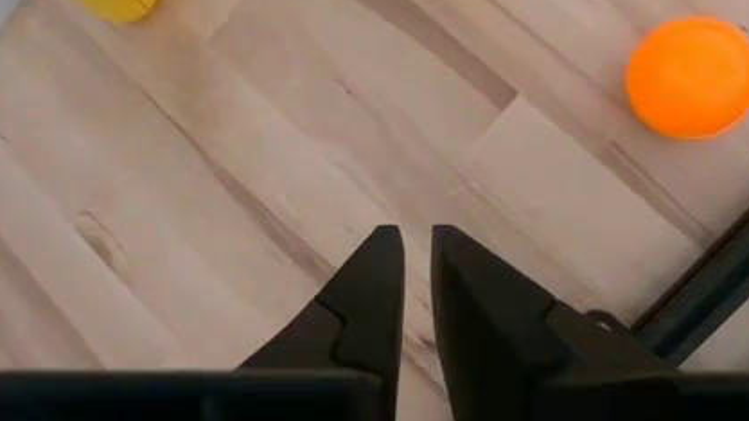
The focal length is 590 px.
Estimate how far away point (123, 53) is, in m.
0.346
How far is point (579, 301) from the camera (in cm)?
29.0
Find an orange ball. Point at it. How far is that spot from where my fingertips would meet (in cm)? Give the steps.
Where the fingertips would meet: at (424, 248), depth ≈ 10.9 cm
Orange ball: at (692, 69), depth ≈ 24.7 cm
Forward = object depth - fingertip depth = 24.7 - 10.9 = 13.8 cm
Right of the fingertips ≈ 12.8 cm
Down from the fingertips ≈ -5.2 cm
Straight-line distance = sqrt(forward^2 + right^2 + down^2) = sqrt(13.8^2 + 12.8^2 + (-5.2)^2) = 19.5 cm
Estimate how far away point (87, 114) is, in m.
0.349
